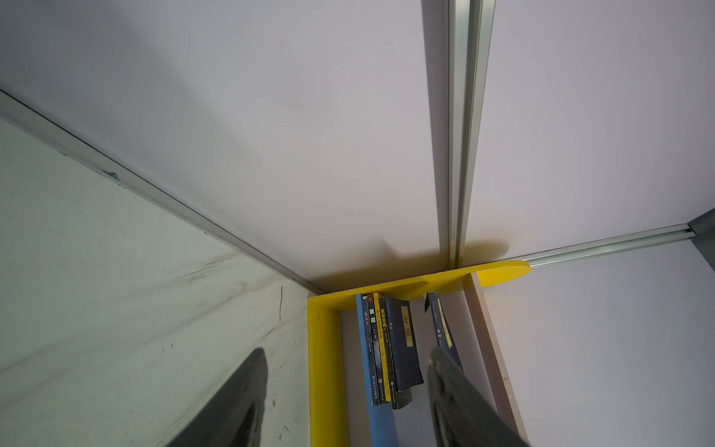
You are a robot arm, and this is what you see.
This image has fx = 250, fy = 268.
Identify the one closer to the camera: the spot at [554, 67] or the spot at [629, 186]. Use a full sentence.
Looking at the spot at [554, 67] and the spot at [629, 186], what sits nearer the lens is the spot at [554, 67].
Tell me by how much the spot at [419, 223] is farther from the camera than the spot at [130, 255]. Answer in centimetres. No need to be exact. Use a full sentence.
How much farther the spot at [419, 223] is than the spot at [130, 255] from the camera: 22 cm.
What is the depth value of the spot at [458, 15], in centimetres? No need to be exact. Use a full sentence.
Seen from the camera, the spot at [458, 15] lies at a depth of 19 cm.
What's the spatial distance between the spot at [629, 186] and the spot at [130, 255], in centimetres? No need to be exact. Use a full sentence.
From the spot at [629, 186] to the spot at [130, 255] it is 77 cm.
